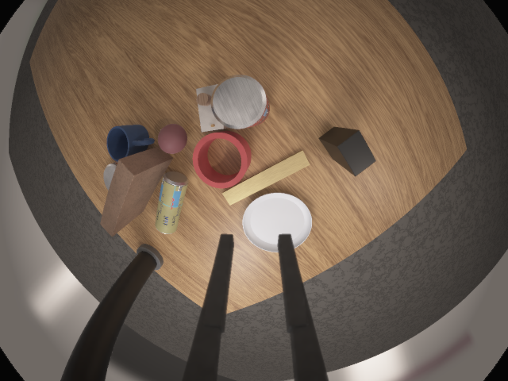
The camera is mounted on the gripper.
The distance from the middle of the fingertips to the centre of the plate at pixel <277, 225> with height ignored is 15.0 centimeters.
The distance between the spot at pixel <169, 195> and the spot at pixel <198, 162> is 9.1 centimeters.
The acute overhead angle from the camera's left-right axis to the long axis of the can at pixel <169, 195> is 67 degrees.
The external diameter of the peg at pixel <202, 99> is 2.0 centimeters.
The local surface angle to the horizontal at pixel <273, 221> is 0 degrees.
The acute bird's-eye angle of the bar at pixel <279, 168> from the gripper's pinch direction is 30 degrees.
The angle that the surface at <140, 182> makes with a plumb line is 0 degrees.
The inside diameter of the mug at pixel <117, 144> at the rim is 6.4 centimeters.
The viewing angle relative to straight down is 22 degrees.
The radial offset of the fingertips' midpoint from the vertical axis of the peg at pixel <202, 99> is 13.6 centimeters.
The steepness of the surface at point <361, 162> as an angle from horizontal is 0 degrees.
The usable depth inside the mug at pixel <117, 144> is 6.5 centimeters.
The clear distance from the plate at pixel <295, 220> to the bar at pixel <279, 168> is 1.1 centimeters.
